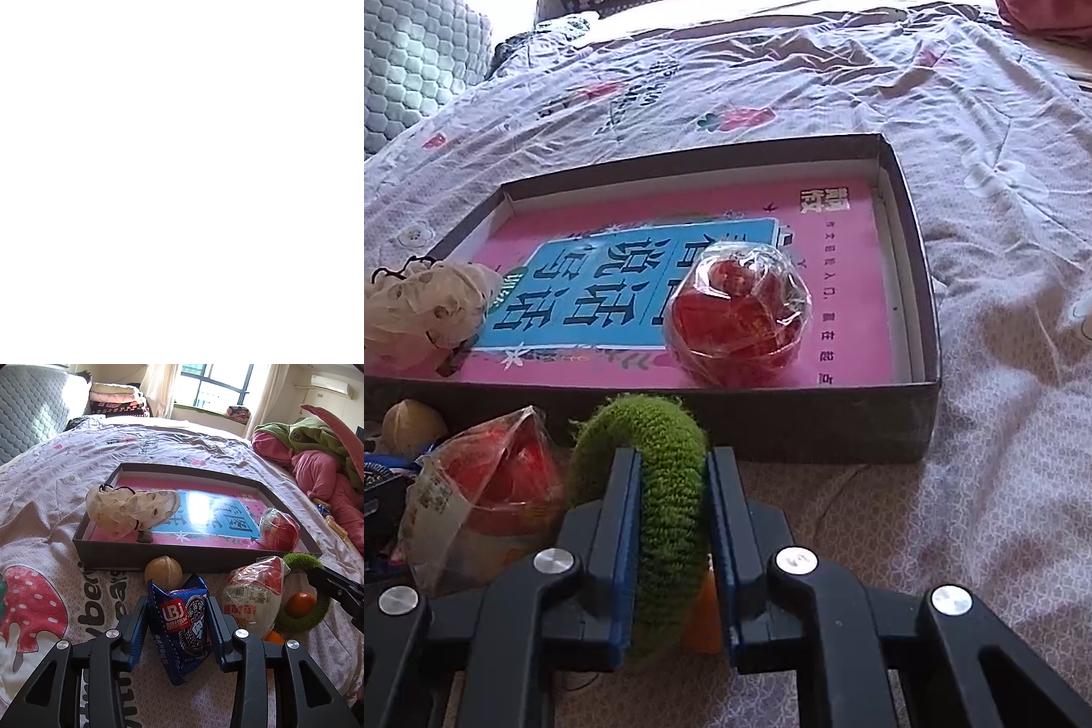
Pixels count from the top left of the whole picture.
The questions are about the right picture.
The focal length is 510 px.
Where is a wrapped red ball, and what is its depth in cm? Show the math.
Position in the image: (734, 312)
Opposite edges: (686, 276), (795, 357)
Span in the image = √((795 - 686)² + (357 - 276)²) = 136 px
True span ≈ 4.5 cm
Depth = focal length × true span / span in the image = 510 × 4.5 / 136 = 16.9 cm
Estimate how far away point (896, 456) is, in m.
0.161
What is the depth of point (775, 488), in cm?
16.8
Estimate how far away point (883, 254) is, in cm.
24.0
